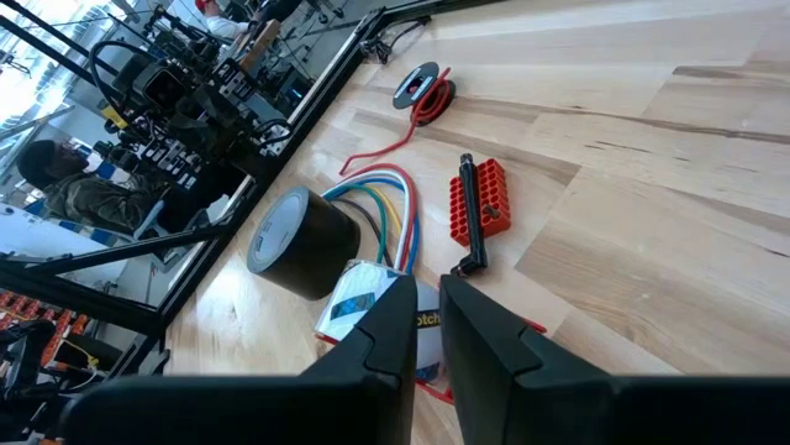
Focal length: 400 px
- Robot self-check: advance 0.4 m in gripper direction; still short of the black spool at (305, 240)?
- No.
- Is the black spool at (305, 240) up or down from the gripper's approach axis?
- Shift down.
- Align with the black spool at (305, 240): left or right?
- Looks like left.
